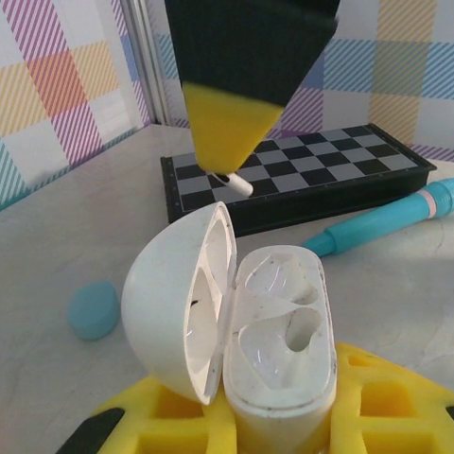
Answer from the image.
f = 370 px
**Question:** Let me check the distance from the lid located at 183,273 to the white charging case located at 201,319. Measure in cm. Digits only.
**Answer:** 1.2

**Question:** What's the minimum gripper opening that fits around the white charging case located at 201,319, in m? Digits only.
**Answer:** 0.041

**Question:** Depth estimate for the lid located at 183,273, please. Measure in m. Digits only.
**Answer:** 0.063

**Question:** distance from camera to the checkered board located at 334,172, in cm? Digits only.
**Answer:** 50.0

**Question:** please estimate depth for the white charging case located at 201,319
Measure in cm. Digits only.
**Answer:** 7.0

